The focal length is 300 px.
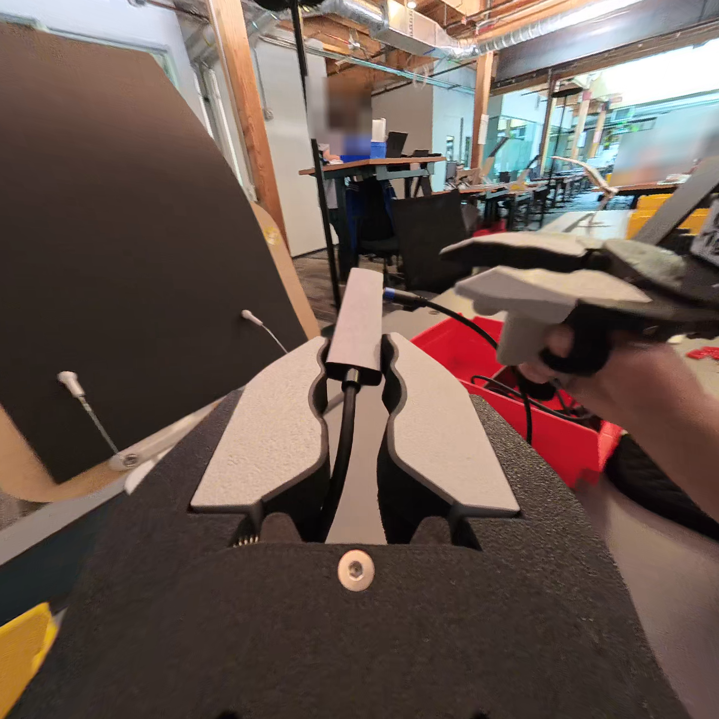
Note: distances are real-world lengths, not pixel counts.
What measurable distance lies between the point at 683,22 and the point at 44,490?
6.929 m

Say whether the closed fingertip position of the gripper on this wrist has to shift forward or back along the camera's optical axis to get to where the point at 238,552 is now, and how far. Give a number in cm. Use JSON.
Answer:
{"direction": "back", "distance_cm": 9.3}

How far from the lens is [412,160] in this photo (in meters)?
2.423

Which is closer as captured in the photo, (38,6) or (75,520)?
(75,520)

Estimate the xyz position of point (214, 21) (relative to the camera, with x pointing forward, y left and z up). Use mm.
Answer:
(2188, 1050, 2449)

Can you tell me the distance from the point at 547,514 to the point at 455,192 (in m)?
1.788

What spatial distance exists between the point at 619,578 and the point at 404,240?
1.493 metres

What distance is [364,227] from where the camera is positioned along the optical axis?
9.876 ft

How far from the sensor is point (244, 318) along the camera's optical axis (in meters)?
0.368

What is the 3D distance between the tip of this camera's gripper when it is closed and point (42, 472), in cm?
29.8

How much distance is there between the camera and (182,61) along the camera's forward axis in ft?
10.051

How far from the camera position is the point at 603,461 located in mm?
327

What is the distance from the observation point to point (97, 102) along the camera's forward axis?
0.320m

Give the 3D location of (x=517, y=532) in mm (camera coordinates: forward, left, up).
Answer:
(59, -31, -34)

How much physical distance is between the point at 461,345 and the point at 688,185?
675 millimetres

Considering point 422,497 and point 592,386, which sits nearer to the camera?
point 422,497

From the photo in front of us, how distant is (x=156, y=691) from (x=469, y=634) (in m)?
0.041

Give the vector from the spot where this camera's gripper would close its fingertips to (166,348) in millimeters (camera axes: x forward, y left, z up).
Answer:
(168, 199, 2)

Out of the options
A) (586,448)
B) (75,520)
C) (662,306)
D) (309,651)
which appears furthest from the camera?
(75,520)

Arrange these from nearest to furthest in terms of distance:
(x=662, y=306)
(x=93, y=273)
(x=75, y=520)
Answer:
(x=662, y=306) < (x=93, y=273) < (x=75, y=520)

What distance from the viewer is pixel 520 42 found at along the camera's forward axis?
4.642m

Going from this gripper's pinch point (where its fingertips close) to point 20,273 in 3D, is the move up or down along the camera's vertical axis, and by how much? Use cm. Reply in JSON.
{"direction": "up", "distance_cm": 6.3}

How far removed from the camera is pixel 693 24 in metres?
3.686

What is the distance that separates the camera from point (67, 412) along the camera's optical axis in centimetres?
26.0

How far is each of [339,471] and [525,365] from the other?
18.5 cm

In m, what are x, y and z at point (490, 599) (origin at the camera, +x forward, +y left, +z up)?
(0.046, -0.020, -0.037)
